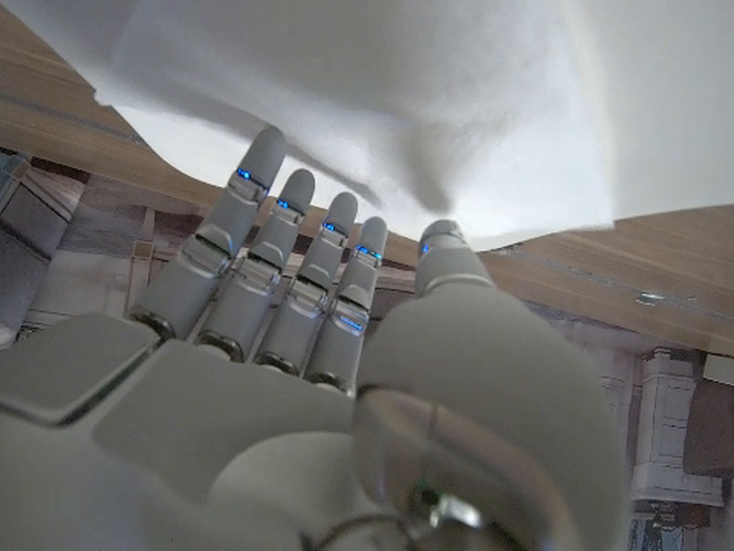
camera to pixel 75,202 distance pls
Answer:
The camera is 475 millimetres from pixel 75,202.
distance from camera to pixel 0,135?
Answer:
Depth: 371 millimetres.
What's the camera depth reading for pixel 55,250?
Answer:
466 millimetres, roughly.
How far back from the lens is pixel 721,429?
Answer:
742 millimetres.
